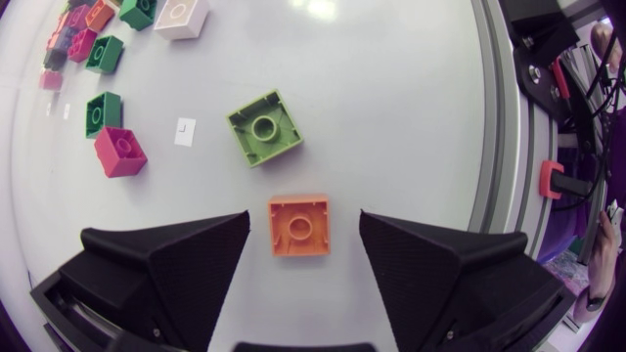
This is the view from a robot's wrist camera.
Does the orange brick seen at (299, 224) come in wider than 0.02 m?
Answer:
yep
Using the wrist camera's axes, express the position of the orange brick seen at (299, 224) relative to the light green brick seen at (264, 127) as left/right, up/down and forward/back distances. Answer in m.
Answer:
right: 0.019 m, down: 0.052 m, back: 0.005 m
